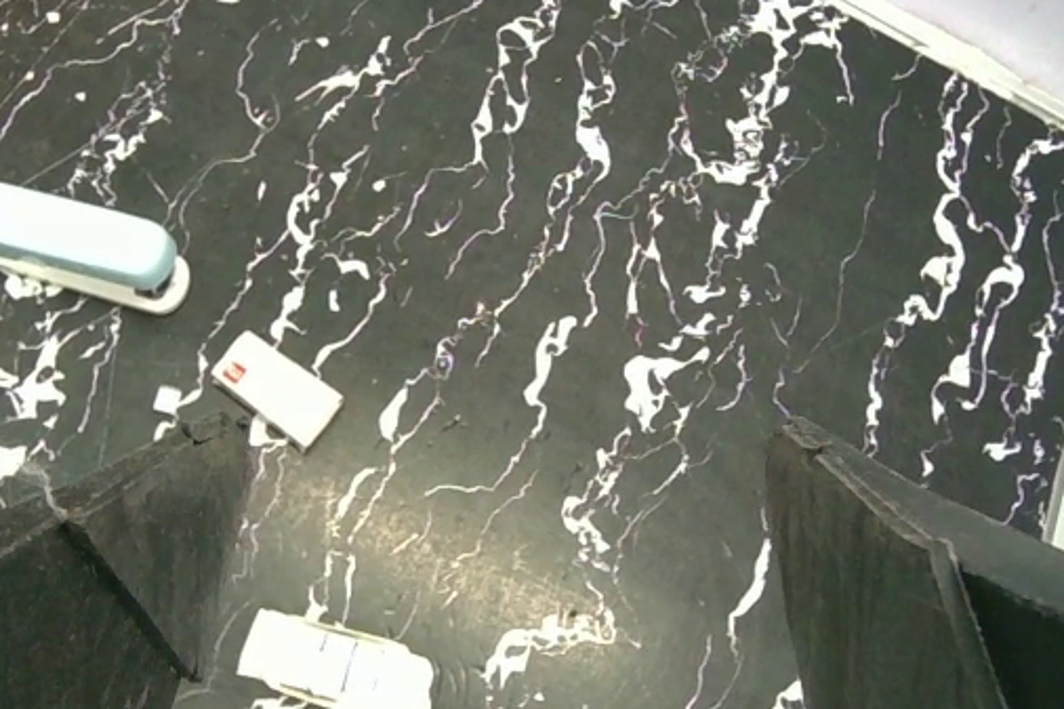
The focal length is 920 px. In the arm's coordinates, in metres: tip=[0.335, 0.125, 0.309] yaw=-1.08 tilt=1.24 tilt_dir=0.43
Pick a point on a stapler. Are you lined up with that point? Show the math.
Stapler: pixel (91, 249)
Spot straight below the gripper: (407, 586)
Offset right in the picture ~ -0.144 m
Offset up in the picture ~ 0.134 m
Picture right, in the arm's axes = (cos(yaw), sin(yaw)) = (cos(-1.08), sin(-1.08)) = (0.471, -0.882)
Picture up, in the arm's axes = (-sin(yaw), cos(yaw)) = (0.882, 0.471)
Move = offset right * picture right + offset up * picture up = -0.144 * (0.471, -0.882) + 0.134 * (0.882, 0.471) = (0.050, 0.190) m
Target = tip + move = (0.335, 0.125) + (0.050, 0.190) = (0.385, 0.315) m
Length of the move = sqrt(0.050**2 + 0.190**2) = 0.196 m
Lined up (within 0.02 m)? 0.196 >= 0.02, so no
